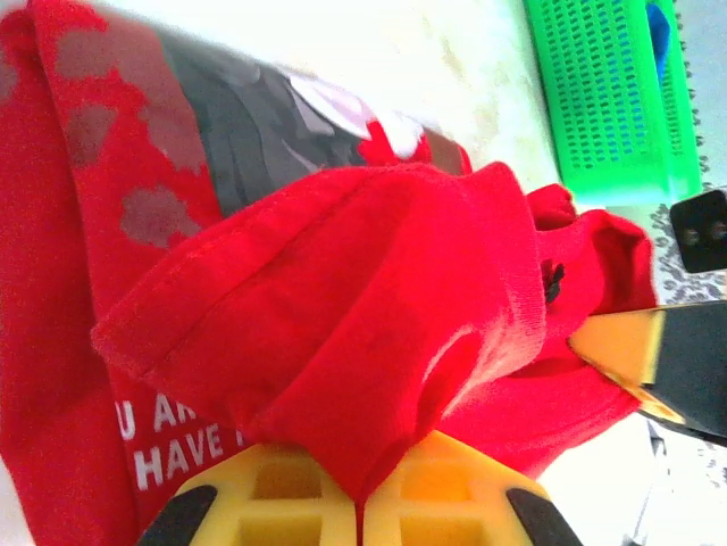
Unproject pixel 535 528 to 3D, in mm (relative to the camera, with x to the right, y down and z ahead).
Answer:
(22, 31, 55)

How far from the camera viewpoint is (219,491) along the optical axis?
0.207 feet

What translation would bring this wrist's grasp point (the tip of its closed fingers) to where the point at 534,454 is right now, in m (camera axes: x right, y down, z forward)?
(0.077, 0.043, 0.101)

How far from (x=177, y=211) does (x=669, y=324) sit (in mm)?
203

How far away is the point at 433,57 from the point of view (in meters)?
0.308

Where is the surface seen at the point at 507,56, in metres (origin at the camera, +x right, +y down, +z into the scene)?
(0.137, -0.199, 0.401)

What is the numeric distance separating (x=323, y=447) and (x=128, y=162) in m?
0.103

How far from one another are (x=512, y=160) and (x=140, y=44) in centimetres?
31.7

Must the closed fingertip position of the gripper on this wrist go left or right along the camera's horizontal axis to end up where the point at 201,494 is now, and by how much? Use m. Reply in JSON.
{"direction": "left", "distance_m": 0.023}

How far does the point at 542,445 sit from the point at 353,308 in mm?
161

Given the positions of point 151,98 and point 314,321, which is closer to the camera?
point 314,321

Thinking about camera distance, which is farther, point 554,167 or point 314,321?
point 554,167

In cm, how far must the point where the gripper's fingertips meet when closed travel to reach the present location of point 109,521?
7.2

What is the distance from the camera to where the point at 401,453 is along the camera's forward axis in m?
0.072

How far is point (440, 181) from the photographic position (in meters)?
0.083

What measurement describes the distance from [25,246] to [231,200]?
0.056 metres

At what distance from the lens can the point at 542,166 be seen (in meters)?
0.428

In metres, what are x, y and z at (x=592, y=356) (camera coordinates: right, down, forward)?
(0.110, 0.037, 0.206)

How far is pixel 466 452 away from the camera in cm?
7.5

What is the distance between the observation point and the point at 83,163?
0.123 m

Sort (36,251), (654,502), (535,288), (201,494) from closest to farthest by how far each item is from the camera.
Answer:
(201,494)
(535,288)
(36,251)
(654,502)

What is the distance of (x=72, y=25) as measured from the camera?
12.5cm

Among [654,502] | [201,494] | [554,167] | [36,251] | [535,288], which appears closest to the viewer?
[201,494]

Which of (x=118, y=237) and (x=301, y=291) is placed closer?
(x=301, y=291)

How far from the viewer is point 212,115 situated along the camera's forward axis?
0.145 meters

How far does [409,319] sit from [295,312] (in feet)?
0.065

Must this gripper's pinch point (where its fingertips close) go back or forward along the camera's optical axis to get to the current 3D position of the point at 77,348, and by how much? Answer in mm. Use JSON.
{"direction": "forward", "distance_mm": 26}
